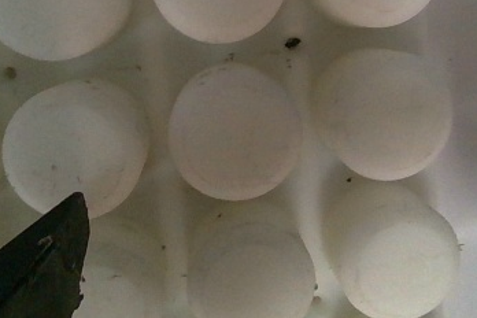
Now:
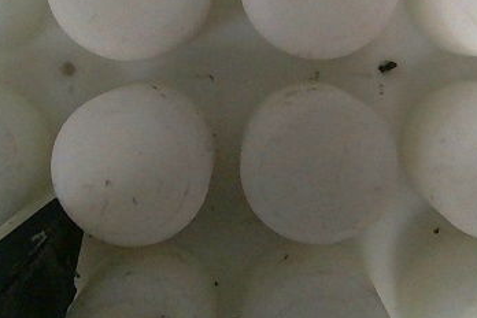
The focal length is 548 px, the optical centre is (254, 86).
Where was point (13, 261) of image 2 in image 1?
on the gripper
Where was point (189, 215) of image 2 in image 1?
moved
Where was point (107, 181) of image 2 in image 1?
moved
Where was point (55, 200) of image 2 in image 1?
on the gripper
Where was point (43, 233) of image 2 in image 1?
on the gripper
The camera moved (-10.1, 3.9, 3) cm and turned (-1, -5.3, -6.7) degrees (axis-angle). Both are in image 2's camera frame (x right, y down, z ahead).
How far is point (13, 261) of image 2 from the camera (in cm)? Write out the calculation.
In image 1: it moves with the camera, so can't triangulate
Estimated depth ≈ 7.7 cm
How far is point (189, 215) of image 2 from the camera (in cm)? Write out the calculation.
In image 1: it moved, so can't triangulate
Estimated depth ≈ 8.5 cm
